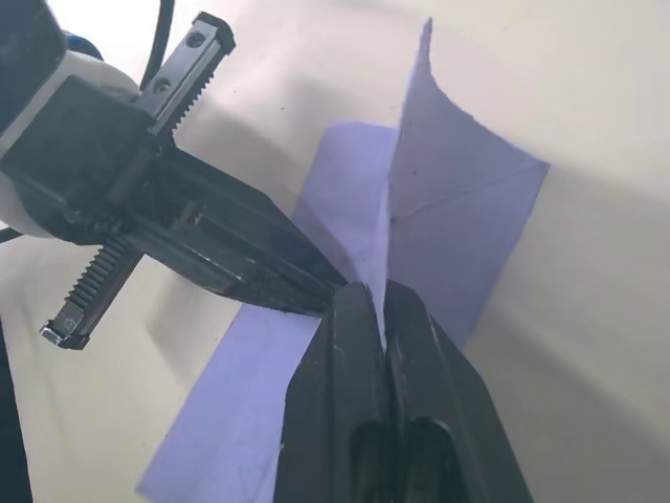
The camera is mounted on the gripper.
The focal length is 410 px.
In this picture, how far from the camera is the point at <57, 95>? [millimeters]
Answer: 114
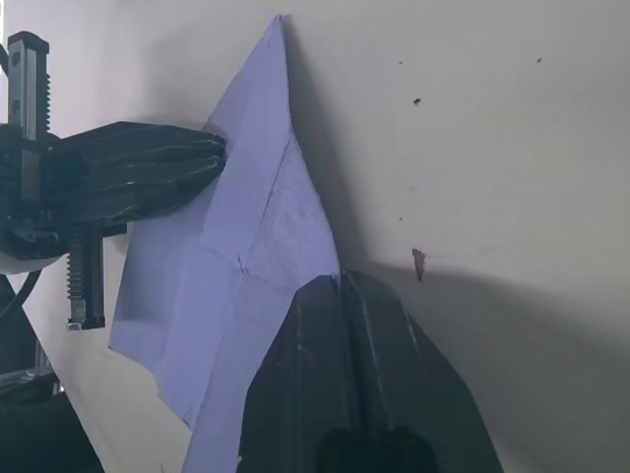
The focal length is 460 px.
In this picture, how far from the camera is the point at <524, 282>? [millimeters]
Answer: 83
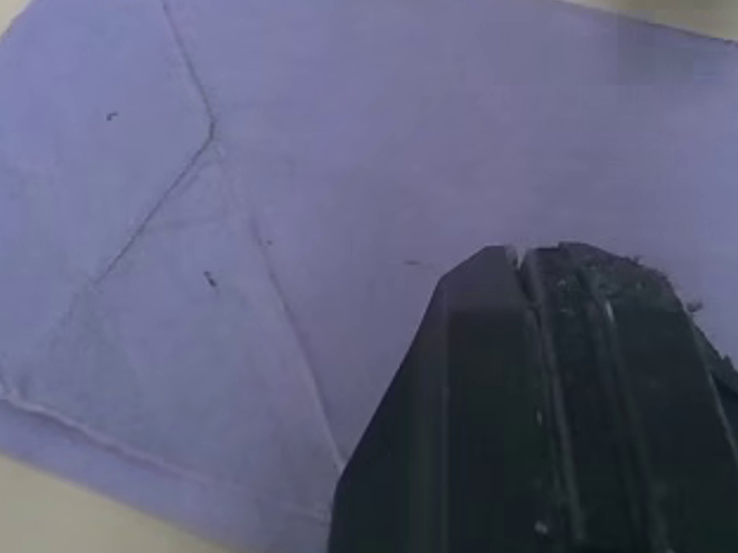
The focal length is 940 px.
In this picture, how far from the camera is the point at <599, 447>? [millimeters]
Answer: 62
